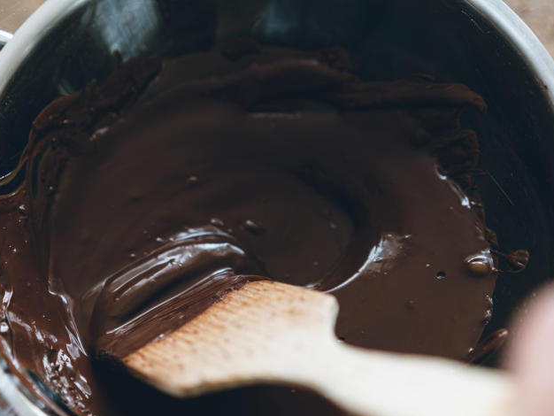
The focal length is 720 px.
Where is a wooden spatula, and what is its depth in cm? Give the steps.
Pixel: (322, 366)
Opposite edges: (128, 356), (505, 409)
Span in pixels = sqrt((505 - 128)**2 + (409 - 356)**2) = 381 px
Physical span ~ 10.5 cm
Distance = focal length * physical span / span in pixels = 720 * 10.5 / 381 = 19.8 cm
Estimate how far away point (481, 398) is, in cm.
16.3
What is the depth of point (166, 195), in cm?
26.0
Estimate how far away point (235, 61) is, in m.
0.264
